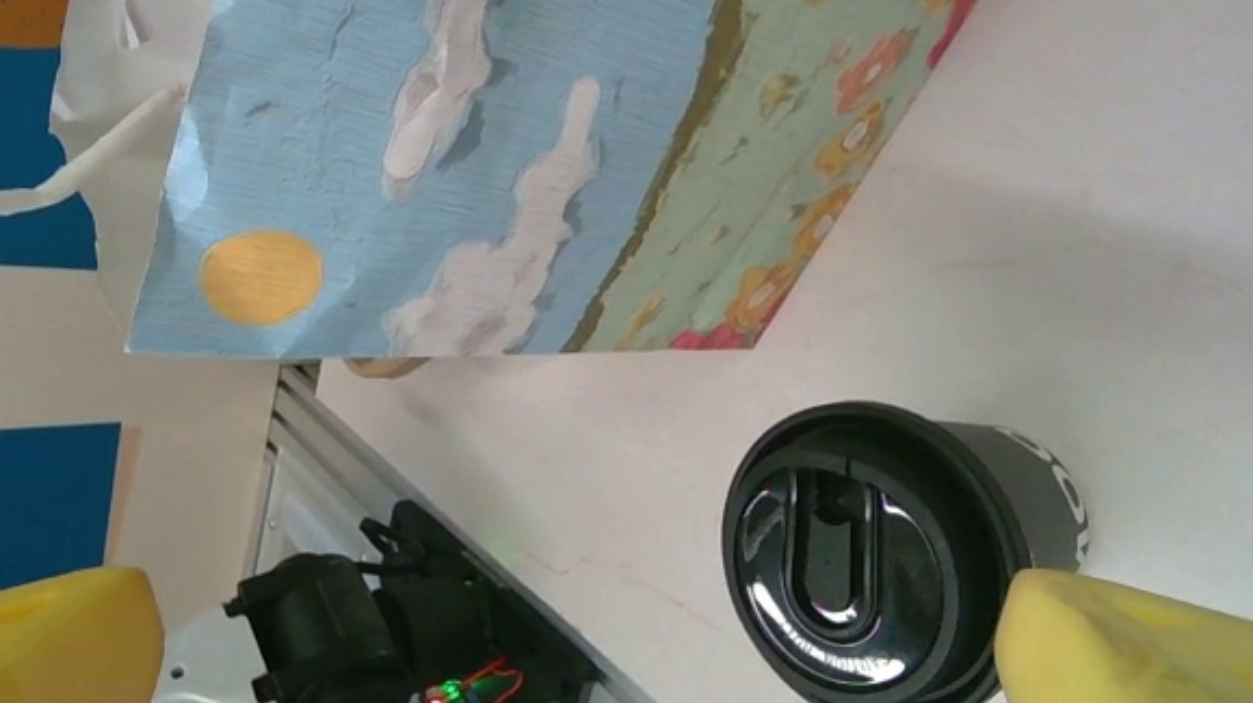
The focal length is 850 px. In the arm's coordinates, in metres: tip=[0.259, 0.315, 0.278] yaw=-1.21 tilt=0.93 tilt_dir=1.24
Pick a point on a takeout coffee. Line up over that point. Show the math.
Takeout coffee: pixel (864, 548)
Going straight down, the gripper lands at: (1154, 453)
Offset right in the picture ≈ -0.039 m
Offset up in the picture ≈ -0.019 m
Picture right, in the arm's axes = (cos(yaw), sin(yaw)) = (cos(-1.21), sin(-1.21)) = (0.353, -0.936)
Picture up, in the arm's axes = (-sin(yaw), cos(yaw)) = (0.936, 0.353)
Move = offset right · picture right + offset up · picture up = -0.039 · (0.353, -0.936) + (-0.019) · (0.936, 0.353) = (-0.032, 0.030) m
Goal = tip + move = (0.259, 0.315) + (-0.032, 0.030) = (0.227, 0.345) m
Distance to move = √((-0.032)² + 0.030²) = 0.044 m
Lined up already (within 0.02 m)? 0.044 ≥ 0.02, so no
